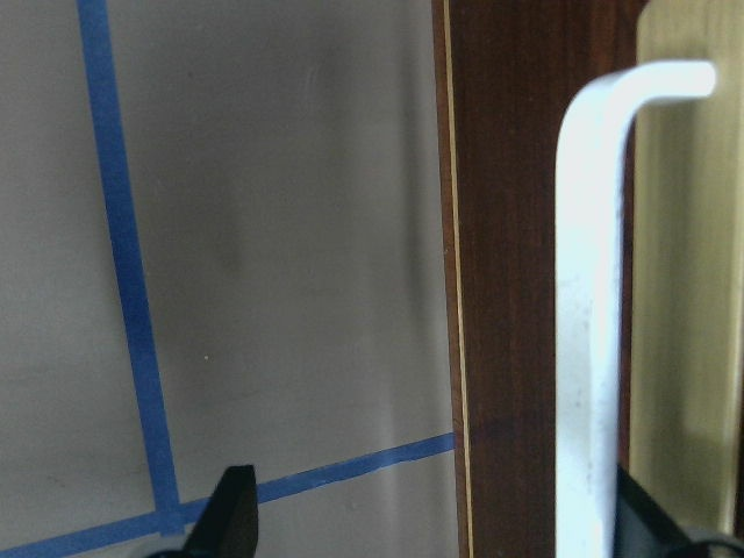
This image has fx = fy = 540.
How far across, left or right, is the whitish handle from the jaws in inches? right: 1.5
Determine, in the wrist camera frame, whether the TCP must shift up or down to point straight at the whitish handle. up
